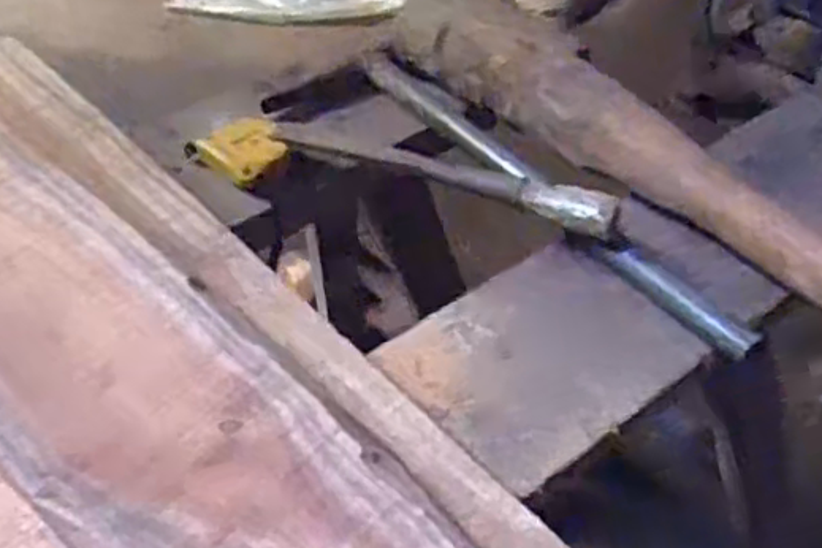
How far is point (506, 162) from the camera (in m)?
0.65
